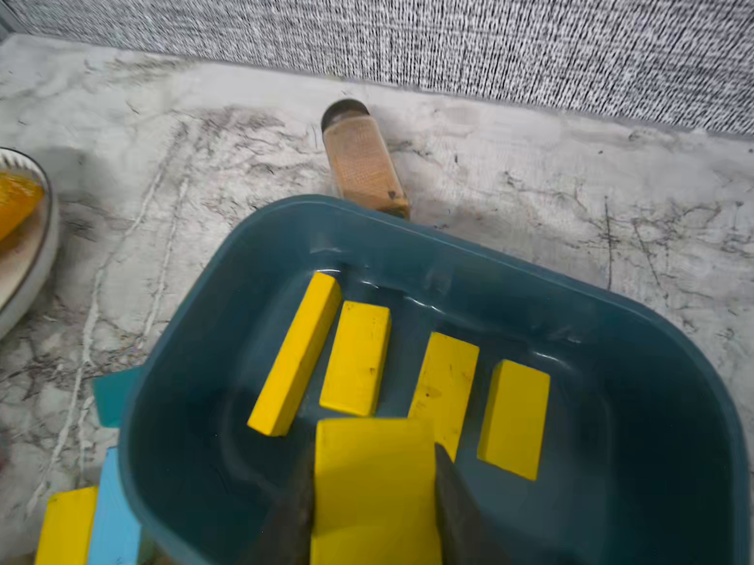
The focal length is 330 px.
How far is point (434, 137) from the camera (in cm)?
28.4
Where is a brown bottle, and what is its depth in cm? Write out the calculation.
Position in the image: (365, 160)
Edges: (333, 175), (388, 153)
Size in pixels = sqrt((388 - 333)^2 + (175 - 153)^2) = 59 px
Real size: about 4.2 cm
Distance from the camera = focal length * real size / size in pixels = 330 * 4.2 / 59 = 23.5 cm
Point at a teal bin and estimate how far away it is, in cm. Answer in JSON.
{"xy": [676, 362], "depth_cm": 14.0}
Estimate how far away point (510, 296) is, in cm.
17.5
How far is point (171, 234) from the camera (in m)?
0.272
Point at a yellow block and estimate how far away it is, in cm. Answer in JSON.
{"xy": [376, 521], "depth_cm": 7.0}
